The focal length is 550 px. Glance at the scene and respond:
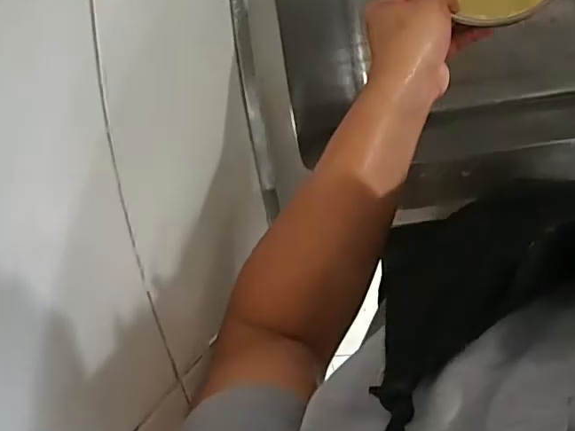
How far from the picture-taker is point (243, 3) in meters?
0.55

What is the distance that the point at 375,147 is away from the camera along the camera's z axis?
0.40 m

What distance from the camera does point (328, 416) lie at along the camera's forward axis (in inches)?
9.89

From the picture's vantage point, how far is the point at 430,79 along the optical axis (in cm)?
39.0

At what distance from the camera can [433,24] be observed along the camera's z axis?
1.241ft

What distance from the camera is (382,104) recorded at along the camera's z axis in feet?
1.29

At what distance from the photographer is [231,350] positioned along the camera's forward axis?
389 millimetres

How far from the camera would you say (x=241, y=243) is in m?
0.53
